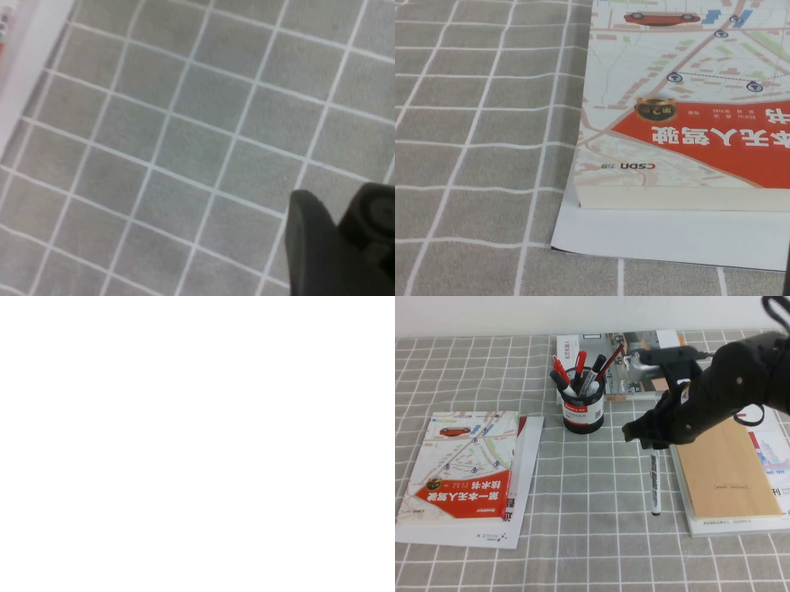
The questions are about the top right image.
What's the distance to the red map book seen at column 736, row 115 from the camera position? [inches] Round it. 13 in
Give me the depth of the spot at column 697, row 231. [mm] 277 mm
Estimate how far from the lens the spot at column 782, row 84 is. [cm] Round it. 34 cm
